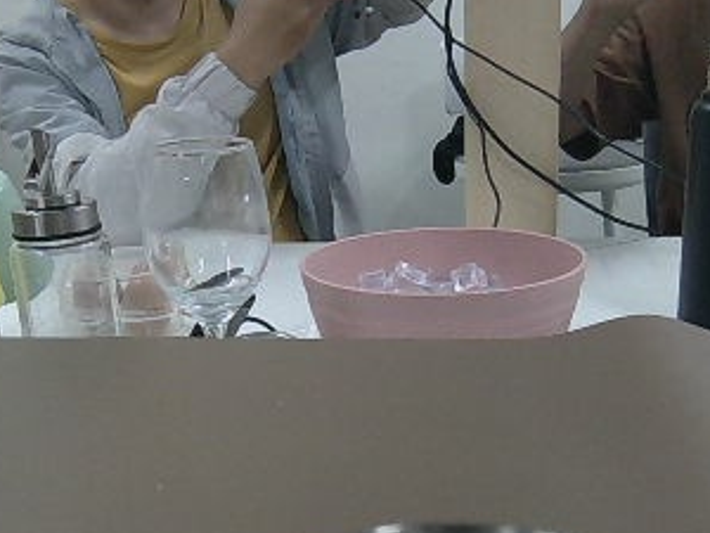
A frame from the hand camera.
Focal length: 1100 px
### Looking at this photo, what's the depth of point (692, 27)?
62 in

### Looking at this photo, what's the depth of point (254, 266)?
26 in

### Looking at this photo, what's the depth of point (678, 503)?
15 in

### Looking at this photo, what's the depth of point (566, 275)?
28 in

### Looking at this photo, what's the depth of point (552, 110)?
44 in

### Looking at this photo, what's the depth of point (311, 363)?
21 in

